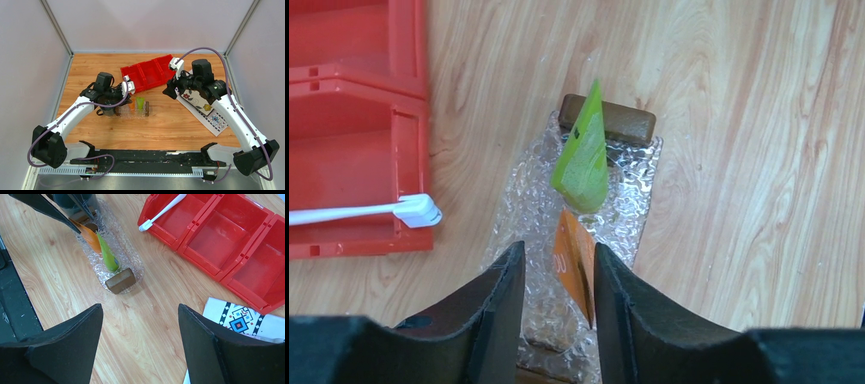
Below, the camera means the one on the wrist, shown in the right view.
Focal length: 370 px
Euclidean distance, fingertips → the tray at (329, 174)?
0.275 meters from the fingertips.
